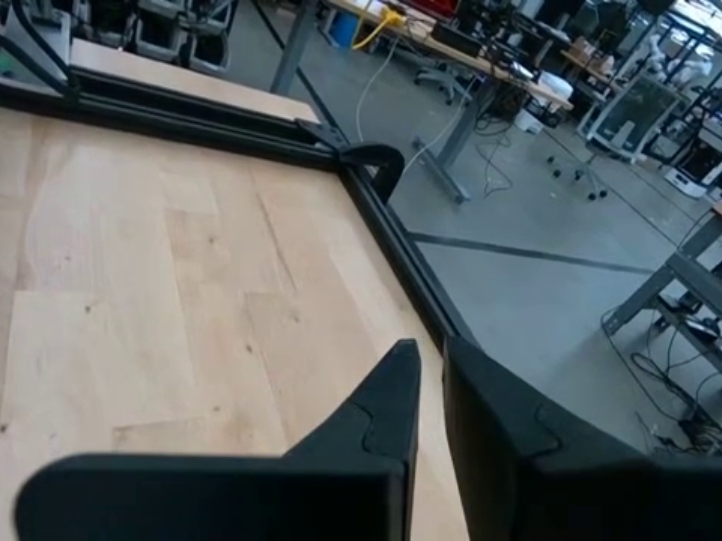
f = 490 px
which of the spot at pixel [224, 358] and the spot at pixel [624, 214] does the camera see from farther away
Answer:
The spot at pixel [624, 214].
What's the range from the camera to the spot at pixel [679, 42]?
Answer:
About 14.4 feet.
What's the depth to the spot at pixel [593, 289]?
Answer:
About 9.6 feet.
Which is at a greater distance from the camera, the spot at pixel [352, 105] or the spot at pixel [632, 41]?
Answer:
The spot at pixel [632, 41].
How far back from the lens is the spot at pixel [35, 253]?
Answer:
About 1.1 feet.
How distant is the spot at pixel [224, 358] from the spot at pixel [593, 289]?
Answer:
About 9.9 feet.
